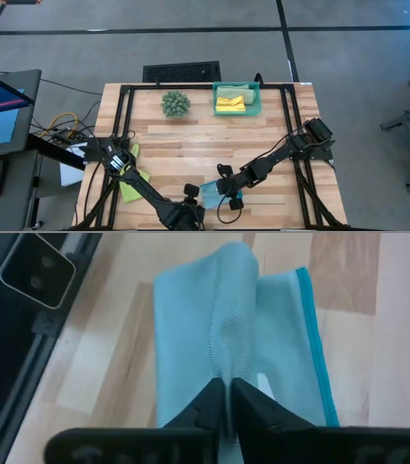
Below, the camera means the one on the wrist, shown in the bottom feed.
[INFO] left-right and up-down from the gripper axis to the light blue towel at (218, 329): Left: 0.4 centimetres, up: 2.6 centimetres
